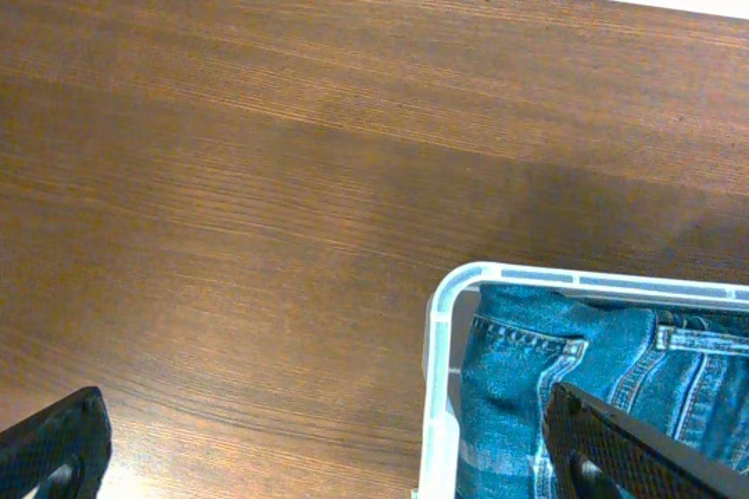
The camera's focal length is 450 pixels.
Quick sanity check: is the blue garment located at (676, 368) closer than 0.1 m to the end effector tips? no
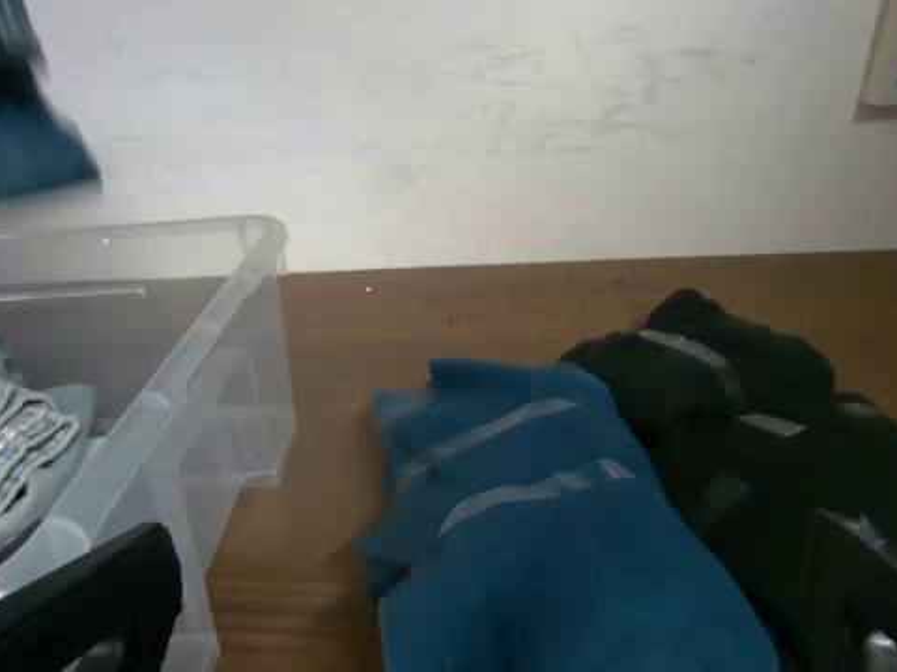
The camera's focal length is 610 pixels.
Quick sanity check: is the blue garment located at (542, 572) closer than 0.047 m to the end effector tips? no
